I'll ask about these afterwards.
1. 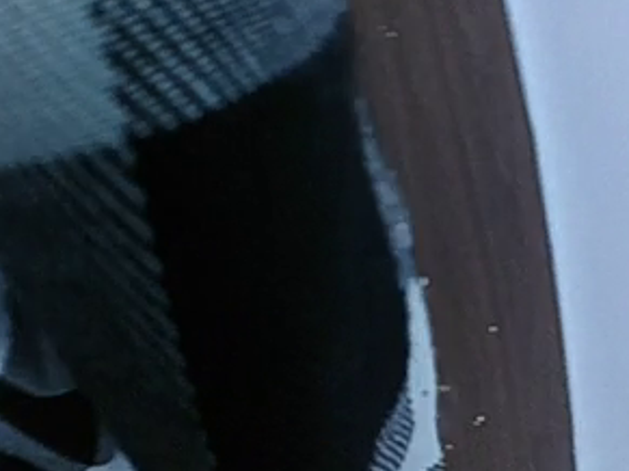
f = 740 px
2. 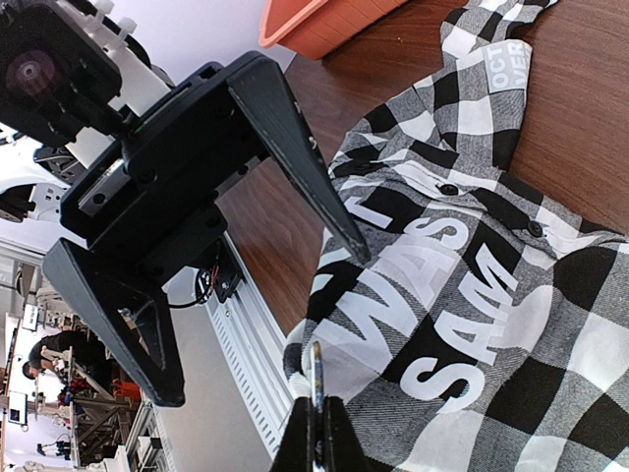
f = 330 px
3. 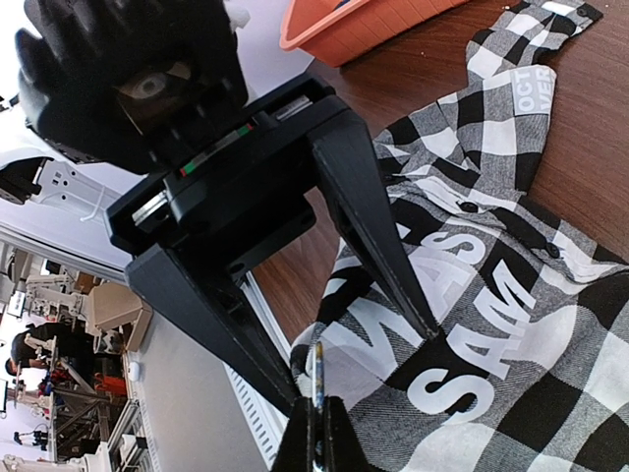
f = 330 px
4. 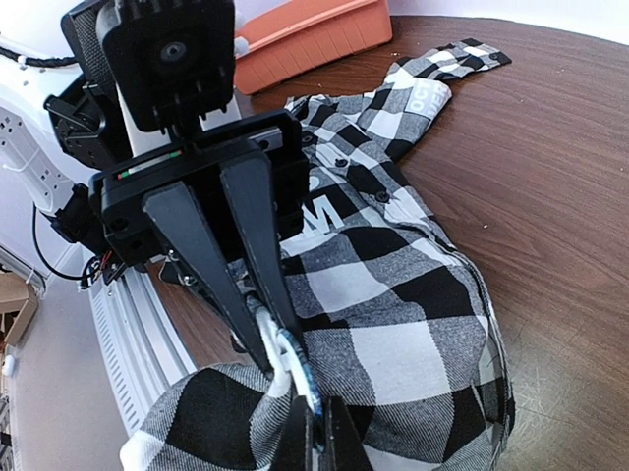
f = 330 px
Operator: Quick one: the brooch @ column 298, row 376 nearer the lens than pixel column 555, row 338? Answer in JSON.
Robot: {"result": true}
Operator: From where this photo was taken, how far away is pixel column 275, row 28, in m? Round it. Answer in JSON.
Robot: {"result_m": 0.70}
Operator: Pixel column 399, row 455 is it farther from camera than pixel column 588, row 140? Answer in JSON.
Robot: {"result": false}
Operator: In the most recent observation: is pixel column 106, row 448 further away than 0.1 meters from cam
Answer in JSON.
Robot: {"result": true}
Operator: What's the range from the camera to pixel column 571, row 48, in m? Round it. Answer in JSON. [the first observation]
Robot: {"result_m": 0.49}
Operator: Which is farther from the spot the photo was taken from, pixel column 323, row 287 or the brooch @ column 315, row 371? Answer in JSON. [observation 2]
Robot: {"result": "pixel column 323, row 287"}
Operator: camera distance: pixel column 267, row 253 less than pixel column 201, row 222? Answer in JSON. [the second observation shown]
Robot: {"result": false}
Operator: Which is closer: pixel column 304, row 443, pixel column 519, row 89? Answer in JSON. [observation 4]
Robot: {"result": "pixel column 304, row 443"}
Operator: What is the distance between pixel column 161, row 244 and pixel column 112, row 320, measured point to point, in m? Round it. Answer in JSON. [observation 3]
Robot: {"result_m": 0.76}
